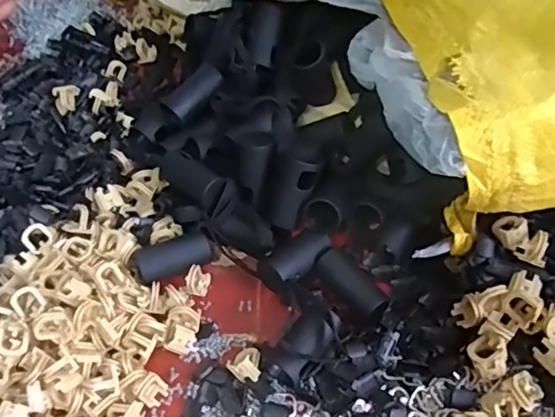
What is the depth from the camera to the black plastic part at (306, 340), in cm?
40.8
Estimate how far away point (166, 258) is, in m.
0.447
